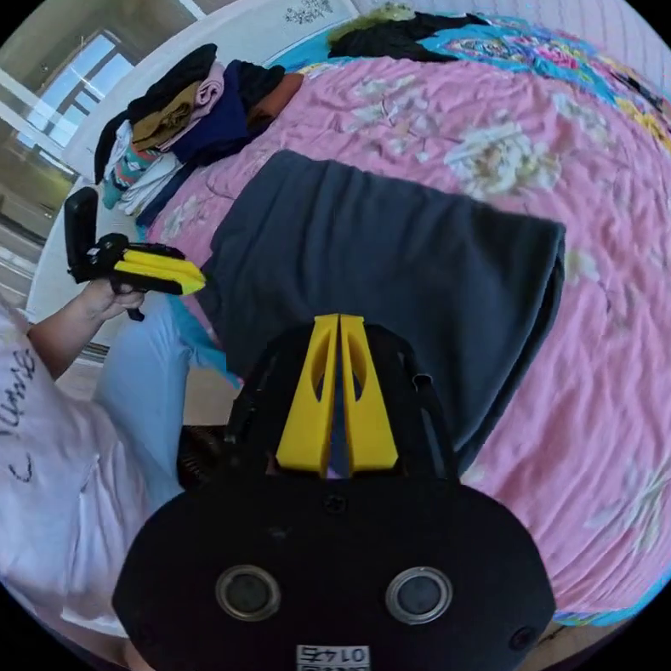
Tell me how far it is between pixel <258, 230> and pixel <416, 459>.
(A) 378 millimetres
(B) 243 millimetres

A

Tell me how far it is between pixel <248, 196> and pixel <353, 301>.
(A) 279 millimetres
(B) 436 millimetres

A

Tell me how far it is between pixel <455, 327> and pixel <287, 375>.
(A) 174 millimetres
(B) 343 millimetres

A

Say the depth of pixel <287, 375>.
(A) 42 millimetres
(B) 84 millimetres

B

